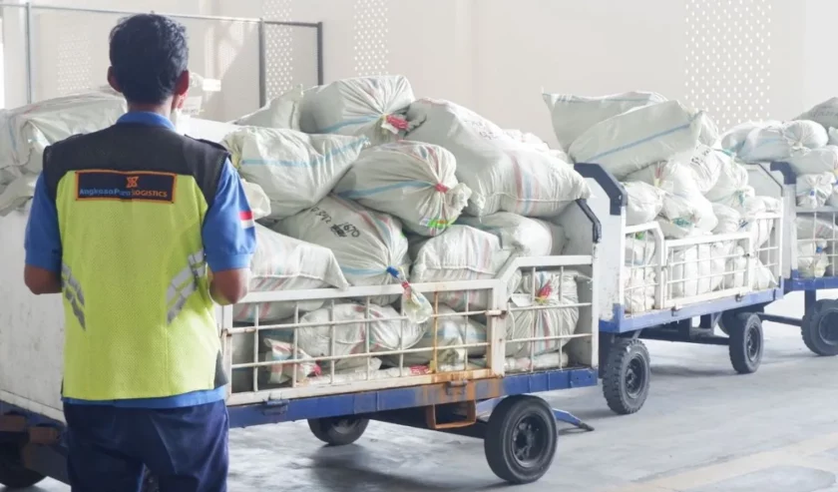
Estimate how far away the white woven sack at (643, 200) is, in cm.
568.0
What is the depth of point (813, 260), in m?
7.621
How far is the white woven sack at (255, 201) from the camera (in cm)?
347.9
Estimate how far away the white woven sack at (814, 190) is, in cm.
746.9
